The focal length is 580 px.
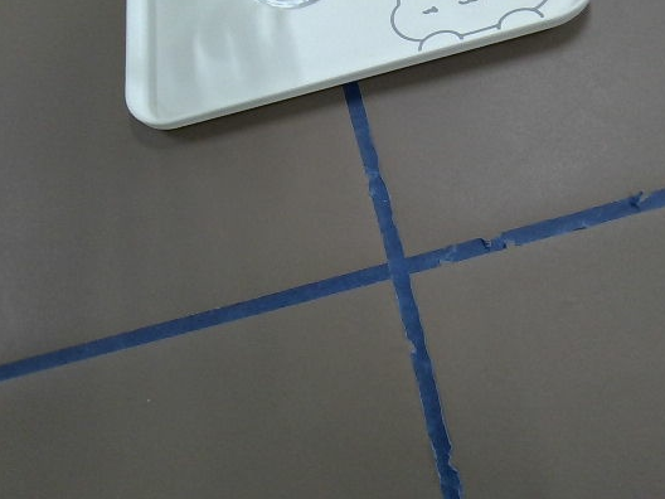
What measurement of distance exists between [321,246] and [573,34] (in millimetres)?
198

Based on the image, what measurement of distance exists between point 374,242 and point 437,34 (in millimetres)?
144

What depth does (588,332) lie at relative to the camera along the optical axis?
0.925 feet

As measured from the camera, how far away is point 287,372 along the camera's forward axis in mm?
313

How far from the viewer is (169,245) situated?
0.36 metres

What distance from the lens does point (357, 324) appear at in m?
0.31

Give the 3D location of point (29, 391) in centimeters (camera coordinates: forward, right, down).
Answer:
(34.9, -17.7, 8.3)

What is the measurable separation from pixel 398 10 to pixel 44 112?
0.858 ft

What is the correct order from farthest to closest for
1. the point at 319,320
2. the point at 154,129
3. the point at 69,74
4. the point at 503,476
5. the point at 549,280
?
1. the point at 69,74
2. the point at 154,129
3. the point at 319,320
4. the point at 549,280
5. the point at 503,476

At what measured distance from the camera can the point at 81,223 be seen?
1.262ft

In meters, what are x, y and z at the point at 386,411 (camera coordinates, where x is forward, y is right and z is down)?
(0.293, 0.027, 0.082)

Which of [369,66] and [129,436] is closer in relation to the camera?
[129,436]

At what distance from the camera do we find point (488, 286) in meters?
0.30

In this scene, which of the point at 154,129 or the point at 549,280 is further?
the point at 154,129

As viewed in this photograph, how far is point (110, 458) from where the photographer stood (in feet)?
1.05

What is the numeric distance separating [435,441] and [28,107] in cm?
36.9

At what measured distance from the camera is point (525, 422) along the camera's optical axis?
274 millimetres

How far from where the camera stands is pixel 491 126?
33.7 cm

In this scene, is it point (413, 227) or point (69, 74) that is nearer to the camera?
point (413, 227)

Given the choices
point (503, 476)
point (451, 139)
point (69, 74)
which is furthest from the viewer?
point (69, 74)

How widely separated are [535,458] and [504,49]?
0.24 meters

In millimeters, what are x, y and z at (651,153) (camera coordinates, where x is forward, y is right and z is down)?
(307, 172, -52)

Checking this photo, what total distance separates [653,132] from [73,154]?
1.199ft
